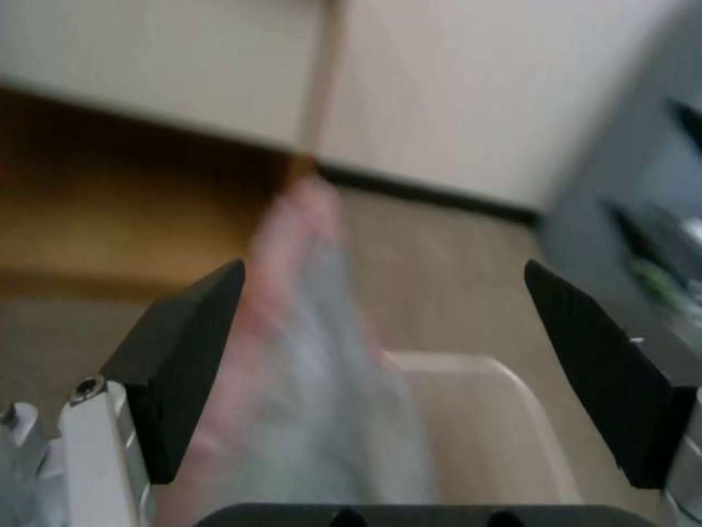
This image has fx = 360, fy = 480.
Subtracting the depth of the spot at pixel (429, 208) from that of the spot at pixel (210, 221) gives -37.4 centimetres.
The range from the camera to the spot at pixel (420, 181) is 95.1 centimetres.
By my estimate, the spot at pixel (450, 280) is 87.8 centimetres from the camera.
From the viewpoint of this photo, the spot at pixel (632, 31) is 81.0 centimetres away.
